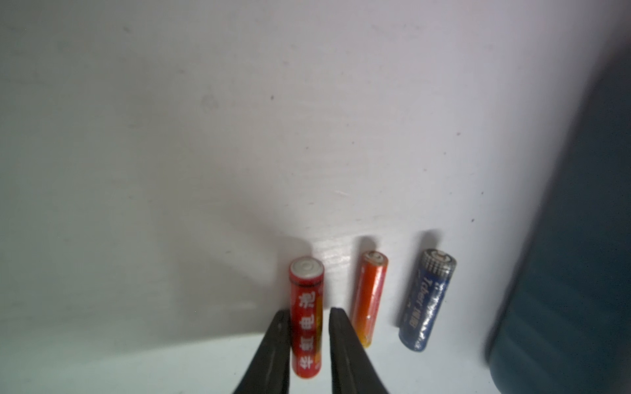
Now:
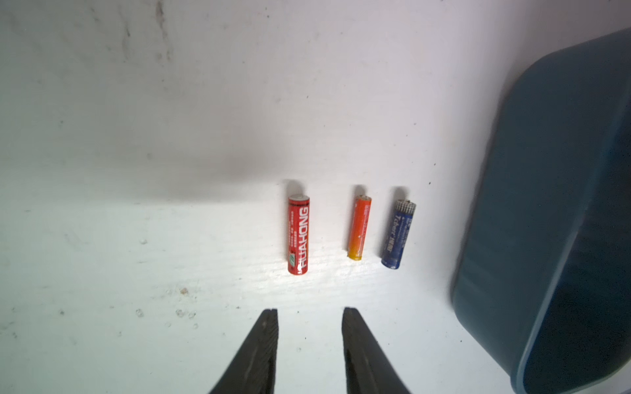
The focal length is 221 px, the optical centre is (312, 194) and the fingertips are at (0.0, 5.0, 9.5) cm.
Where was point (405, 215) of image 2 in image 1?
[439, 279]
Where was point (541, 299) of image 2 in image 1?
out of view
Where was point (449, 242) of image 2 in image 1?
[490, 293]
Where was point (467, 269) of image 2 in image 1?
[518, 332]
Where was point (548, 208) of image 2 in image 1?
out of view
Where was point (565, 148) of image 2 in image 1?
out of view
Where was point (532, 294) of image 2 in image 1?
out of view
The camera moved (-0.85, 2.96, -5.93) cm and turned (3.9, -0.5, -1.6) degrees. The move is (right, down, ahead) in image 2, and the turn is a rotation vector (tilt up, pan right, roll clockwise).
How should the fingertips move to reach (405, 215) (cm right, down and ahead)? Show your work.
Match in image 1: (439, 279)
Lens distortion: small
With the camera's turn undone = (439, 279) rotated by (-3.9, 0.5, 1.6) degrees = (443, 301)
Disparity in y = 301 - 215 = 86 px
Pixels from centre = 301 - 194 = 107 px
Depth = (focal length · move down - pixels from centre · move ahead) / disparity = (221 · 2.96 - 107 · (-5.93)) / 86 = (654.16 - (-634.51)) / 86 = 1288.67 / 86 = 15.0 cm
Right of the camera = (x - centre x) · depth / focal length = (405 - 312) · 15.0 / 221 = 6.3 cm
Down from the camera = (y - centre y) · depth / focal length = (215 - 194) · 15.0 / 221 = 1.4 cm
From the fingertips = (right, down, depth) - fingertips = (6.3, 1.4, 15.0) - (0.0, 5.0, 9.5) = (6.3, -3.6, 5.5) cm
If I closed now, would that point be between the fingertips? no
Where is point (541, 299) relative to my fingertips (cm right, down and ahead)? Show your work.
Match in image 1: out of view, so can't triangulate
Estimated depth ≈ 13.0 cm
Right of the camera ≈ 13.5 cm
Down from the camera ≈ 5.8 cm
From the fingertips = (right, down, depth) - fingertips = (13.5, 5.8, 13.0) - (0.0, 5.0, 9.5) = (13.5, 0.8, 3.5) cm
If I closed now, would that point be between the fingertips? no
